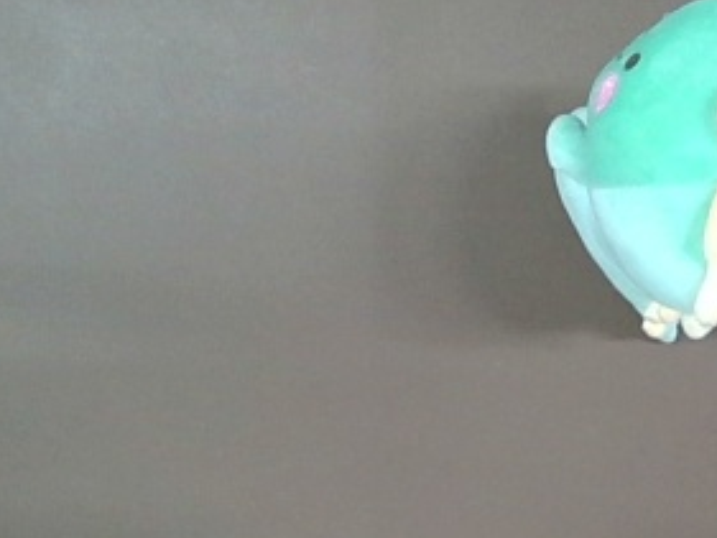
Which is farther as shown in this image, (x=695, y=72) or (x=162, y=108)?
(x=162, y=108)

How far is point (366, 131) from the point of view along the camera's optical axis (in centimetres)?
56.8

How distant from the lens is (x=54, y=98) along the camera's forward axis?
1.971 ft

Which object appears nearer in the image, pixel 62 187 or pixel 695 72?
pixel 695 72

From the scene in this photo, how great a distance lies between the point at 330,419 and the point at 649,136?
274mm

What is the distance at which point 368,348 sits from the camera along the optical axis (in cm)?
57.6

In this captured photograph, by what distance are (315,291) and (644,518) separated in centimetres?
23.3

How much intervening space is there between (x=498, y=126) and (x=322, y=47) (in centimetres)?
10.6

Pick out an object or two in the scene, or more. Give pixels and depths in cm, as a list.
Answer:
- green plush dinosaur toy [708, 156]: 37.3 cm

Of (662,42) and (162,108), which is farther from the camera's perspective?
(162,108)

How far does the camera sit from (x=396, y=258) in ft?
1.868

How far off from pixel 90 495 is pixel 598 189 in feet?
1.212

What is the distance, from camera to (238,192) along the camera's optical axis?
584mm

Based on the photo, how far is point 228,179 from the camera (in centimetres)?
58.5

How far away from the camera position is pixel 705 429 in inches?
21.31

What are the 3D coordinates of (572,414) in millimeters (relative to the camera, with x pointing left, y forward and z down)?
(-123, 556, 83)

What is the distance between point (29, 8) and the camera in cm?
60.0

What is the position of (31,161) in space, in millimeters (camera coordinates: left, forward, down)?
(181, 606, -58)
